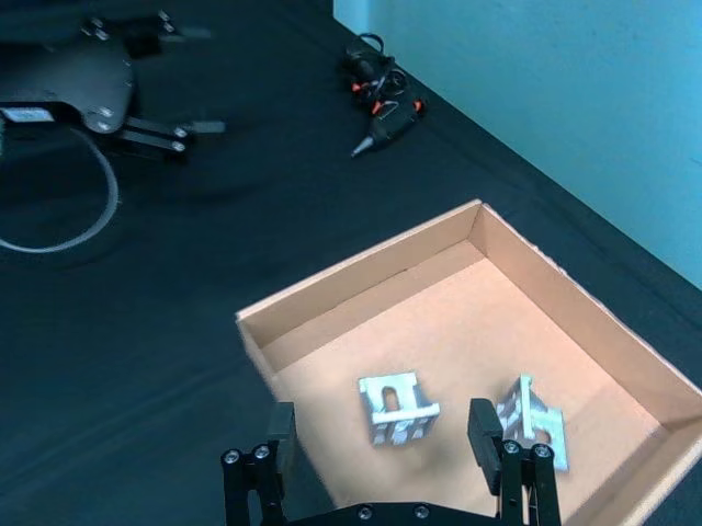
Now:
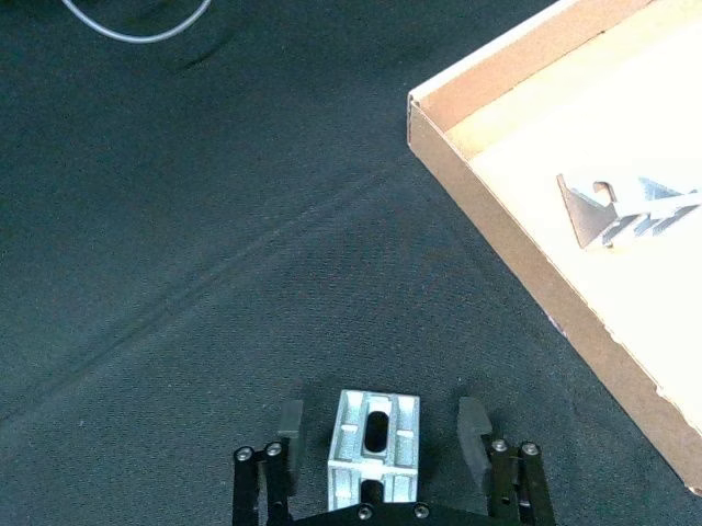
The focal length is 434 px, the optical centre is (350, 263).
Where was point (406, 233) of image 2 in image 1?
[230, 425]
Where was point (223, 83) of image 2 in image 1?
[104, 283]
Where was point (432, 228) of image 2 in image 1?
[254, 421]
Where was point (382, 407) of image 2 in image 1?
out of view
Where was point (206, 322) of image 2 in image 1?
[21, 511]
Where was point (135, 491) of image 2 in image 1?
out of view
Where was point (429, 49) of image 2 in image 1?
[277, 271]
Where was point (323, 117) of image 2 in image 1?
[181, 319]
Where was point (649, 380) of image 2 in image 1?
out of view
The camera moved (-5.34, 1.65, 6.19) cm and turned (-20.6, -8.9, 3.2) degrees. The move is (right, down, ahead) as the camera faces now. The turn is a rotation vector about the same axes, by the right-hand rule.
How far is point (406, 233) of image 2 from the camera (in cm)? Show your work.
In image 1: (230, 425)
Lens distortion: small
Corrected for the turn = (230, 425) rotated by (20.6, 8.9, -3.2) degrees = (310, 264)
Parallax in x = 310 − 406 = -96 px
Pixels from centre = 310 − 350 = -40 px
Depth = (focal length × move right − pixels from centre × move ahead) / parallax = (434 × (-5.34) − (-40) × 6.19) / (-96) = (-2317.56 − (-247.6)) / (-96) = -2069.96 / (-96) = 21.6 cm
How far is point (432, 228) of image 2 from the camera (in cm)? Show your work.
In image 1: (254, 421)
Lens distortion: small
Corrected for the turn = (254, 421) rotated by (20.6, 8.9, -3.2) degrees = (331, 260)
Parallax in x = 331 − 432 = -101 px
Pixels from centre = 331 − 350 = -19 px
Depth = (focal length × move right − pixels from centre × move ahead) / parallax = (434 × (-5.34) − (-19) × 6.19) / (-101) = (-2317.56 − (-117.61)) / (-101) = -2199.95 / (-101) = 21.8 cm
